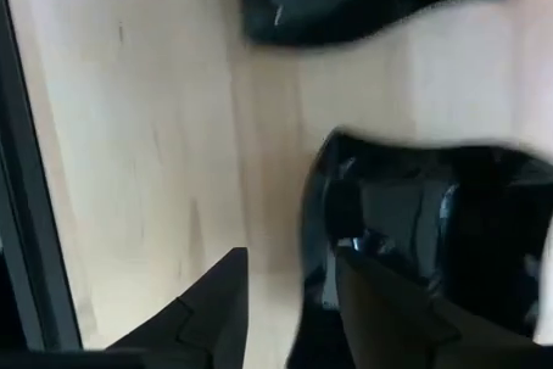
[request] Starting at the middle of the photo, does the path to the wavy-rimmed plate located at (448, 229) head towards or away from the right border?
[reply] towards
[request] Would taping a card over the right half of the image leave the wavy-rimmed plate located at (448, 229) mostly uncovered?
[reply] no
[request] Where would you grab the black frame rail located at (11, 167), its right or left side, to pull it in toward the middle of the image?
[reply] right
